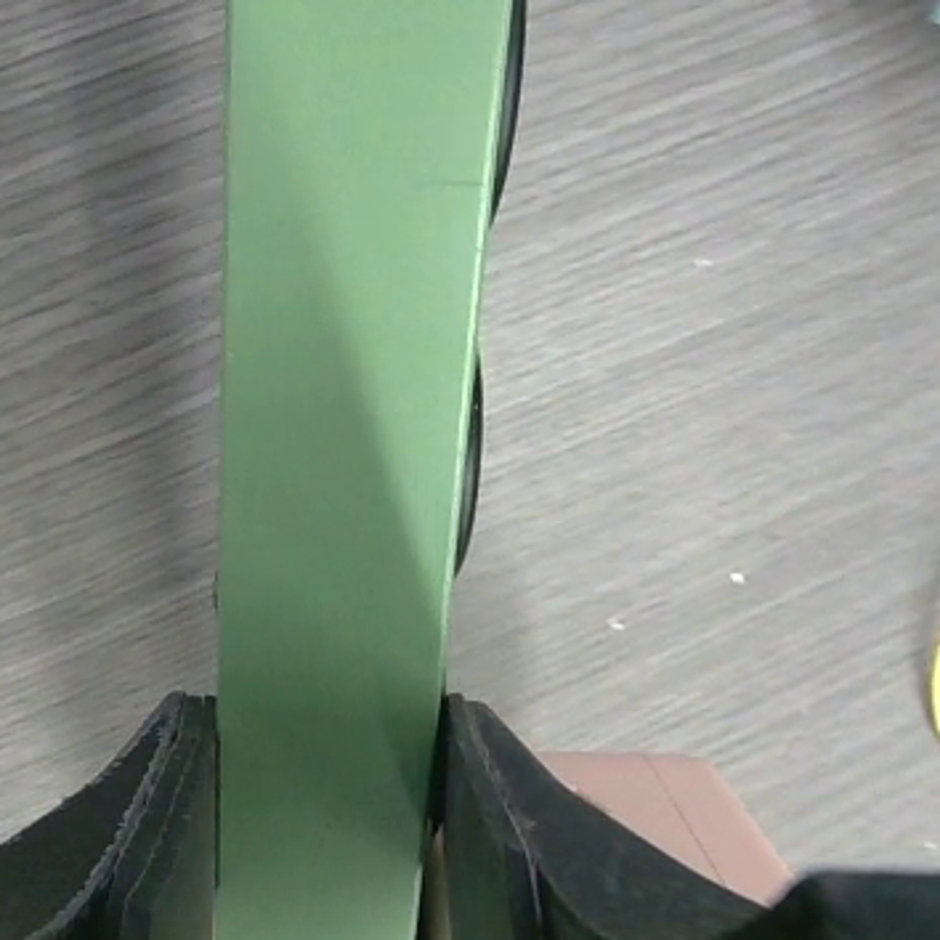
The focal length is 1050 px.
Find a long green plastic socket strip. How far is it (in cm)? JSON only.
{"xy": [365, 51], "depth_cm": 10.3}
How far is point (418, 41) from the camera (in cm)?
10.3
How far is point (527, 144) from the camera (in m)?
0.209
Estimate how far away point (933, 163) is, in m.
0.236
